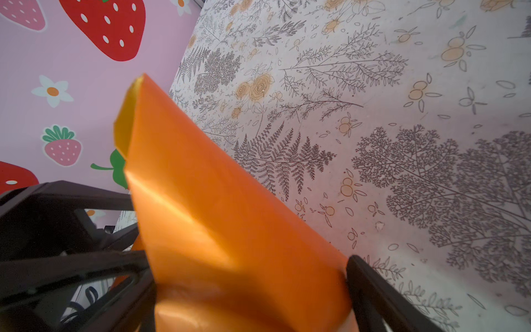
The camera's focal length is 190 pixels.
Query: Say the move that gets the fingers lined up with the grey floral covering at column 367, row 103. Round it.
Result: right: 10 cm and up: 5 cm
Query: How far forward of the tool tip is the grey floral covering at column 367, row 103, along the tool axis? Round it.
Result: approx. 13 cm
